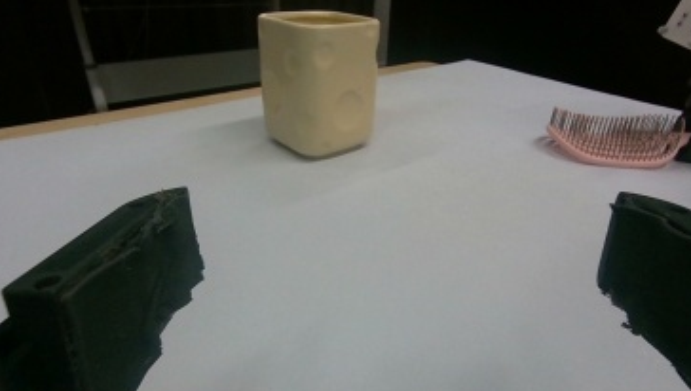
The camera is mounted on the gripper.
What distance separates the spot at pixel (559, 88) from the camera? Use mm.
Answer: 597mm
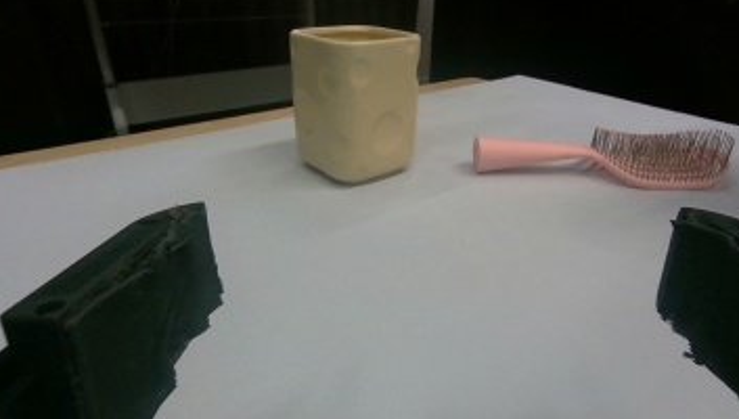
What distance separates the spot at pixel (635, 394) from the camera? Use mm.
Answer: 189mm
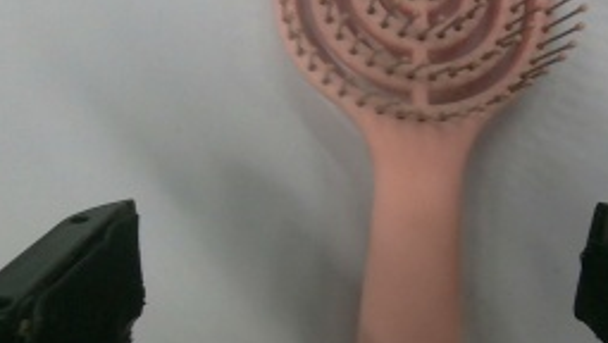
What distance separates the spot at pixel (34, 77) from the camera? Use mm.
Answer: 140mm
